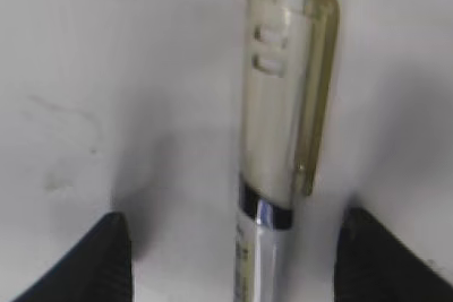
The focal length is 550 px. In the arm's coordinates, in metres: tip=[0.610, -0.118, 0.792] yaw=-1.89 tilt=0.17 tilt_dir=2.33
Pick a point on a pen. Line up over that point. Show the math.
Pen: at (270, 201)
Going straight down, the gripper lands at: (230, 227)
Error right in the picture ~ 0.008 m
Error up in the picture ~ 0.017 m
Picture right, in the arm's axes = (cos(yaw), sin(yaw)) = (cos(-1.89), sin(-1.89)) = (-0.314, -0.949)
Picture up, in the arm's axes = (-sin(yaw), cos(yaw)) = (0.949, -0.314)
Move = error right * picture right + error up * picture up = 0.008 * (-0.314, -0.949) + 0.017 * (0.949, -0.314) = (0.014, -0.013) m
Goal = tip + move = (0.610, -0.118) + (0.014, -0.013) = (0.624, -0.131) m
Distance to move = sqrt(0.014**2 + (-0.013)**2) = 0.019 m
Already lined up (within 0.02 m)? 0.019 < 0.02, so yes
